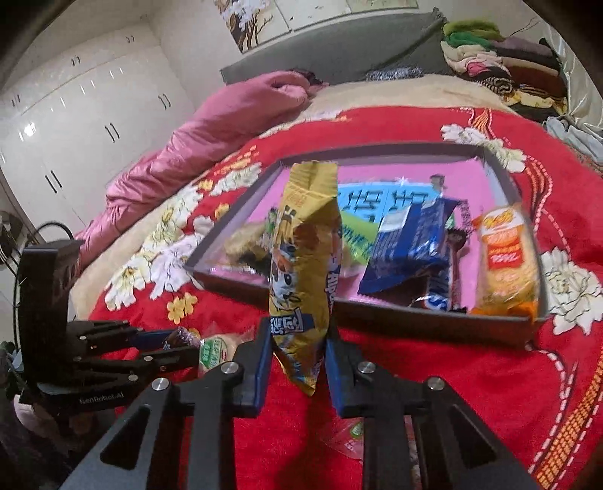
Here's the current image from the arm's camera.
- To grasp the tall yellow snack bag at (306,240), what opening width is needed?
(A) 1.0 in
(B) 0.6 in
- (A) 1.0 in
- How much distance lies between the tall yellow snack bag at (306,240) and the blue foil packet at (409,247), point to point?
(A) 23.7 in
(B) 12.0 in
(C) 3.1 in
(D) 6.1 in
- (C) 3.1 in
